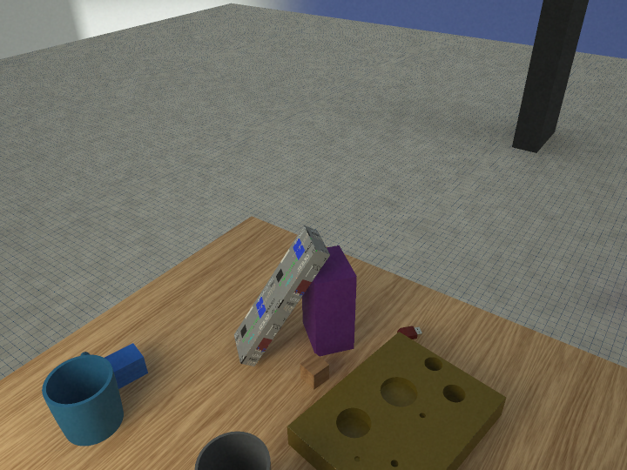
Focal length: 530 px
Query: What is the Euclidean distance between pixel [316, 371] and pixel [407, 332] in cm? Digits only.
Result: 16.5
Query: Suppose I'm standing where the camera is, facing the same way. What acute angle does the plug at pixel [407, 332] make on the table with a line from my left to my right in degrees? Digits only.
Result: 12
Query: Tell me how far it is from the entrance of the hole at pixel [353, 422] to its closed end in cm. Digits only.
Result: 1.8
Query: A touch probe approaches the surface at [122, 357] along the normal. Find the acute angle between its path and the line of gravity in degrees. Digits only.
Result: 0
